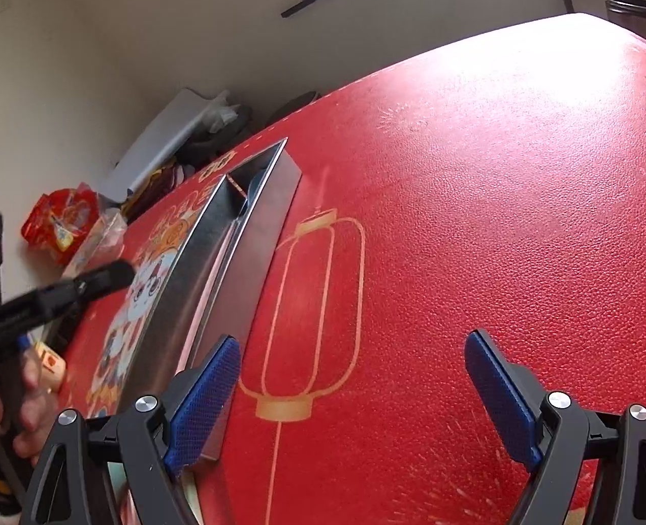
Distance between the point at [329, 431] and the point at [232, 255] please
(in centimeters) Roughly 12.6 centimeters
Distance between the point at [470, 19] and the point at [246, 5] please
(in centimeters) Roughly 82.3 centimeters
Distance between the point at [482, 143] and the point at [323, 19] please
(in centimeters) Roughly 105.4 centimeters
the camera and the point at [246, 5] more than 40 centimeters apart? Yep
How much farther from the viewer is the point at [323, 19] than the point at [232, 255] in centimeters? Roughly 67.9 centimeters
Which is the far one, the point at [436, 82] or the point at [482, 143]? The point at [436, 82]
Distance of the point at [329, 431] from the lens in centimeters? Roughly 13.4 centimeters
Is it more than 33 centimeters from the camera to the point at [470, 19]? Yep
